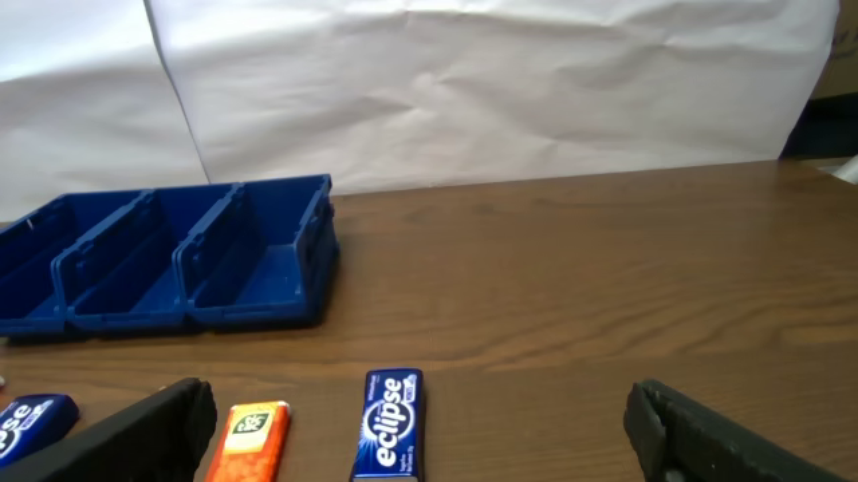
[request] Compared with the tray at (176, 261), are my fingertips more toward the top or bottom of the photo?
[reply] bottom
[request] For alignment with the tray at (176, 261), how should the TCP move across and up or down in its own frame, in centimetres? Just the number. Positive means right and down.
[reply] -19.9, +9.9
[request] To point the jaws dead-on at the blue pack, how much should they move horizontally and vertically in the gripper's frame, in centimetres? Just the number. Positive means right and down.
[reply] -2.4, +14.4
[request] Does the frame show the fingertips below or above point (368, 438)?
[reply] above
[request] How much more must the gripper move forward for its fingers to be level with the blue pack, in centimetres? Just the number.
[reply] 10.7
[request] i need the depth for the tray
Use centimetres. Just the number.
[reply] 34.0
